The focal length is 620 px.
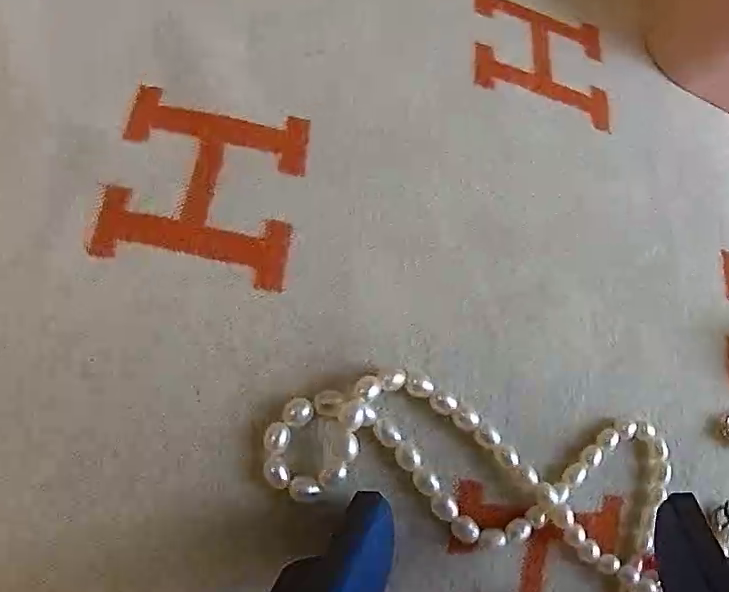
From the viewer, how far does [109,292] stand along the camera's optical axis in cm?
12.6

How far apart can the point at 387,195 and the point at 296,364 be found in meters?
0.05

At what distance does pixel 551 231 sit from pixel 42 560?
14.5cm

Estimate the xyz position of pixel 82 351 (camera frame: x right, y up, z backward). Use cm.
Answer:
(-6.1, -1.0, -12.1)

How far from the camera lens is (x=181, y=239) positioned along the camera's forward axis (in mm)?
133

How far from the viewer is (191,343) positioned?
12.7 cm

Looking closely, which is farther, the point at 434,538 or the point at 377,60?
the point at 377,60

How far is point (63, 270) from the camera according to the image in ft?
0.41

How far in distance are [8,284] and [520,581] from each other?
0.13 m

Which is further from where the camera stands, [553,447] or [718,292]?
[718,292]

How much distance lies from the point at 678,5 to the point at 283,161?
141mm

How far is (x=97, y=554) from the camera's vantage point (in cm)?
11.0

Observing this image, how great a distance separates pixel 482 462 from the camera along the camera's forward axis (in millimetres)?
134

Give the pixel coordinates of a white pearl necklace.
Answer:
(481, 464)

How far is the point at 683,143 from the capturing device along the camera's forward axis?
0.18m

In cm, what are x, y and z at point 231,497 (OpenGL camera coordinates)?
(-2.9, -4.0, -12.0)

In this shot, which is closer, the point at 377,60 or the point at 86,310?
the point at 86,310

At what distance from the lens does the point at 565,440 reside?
14.0cm
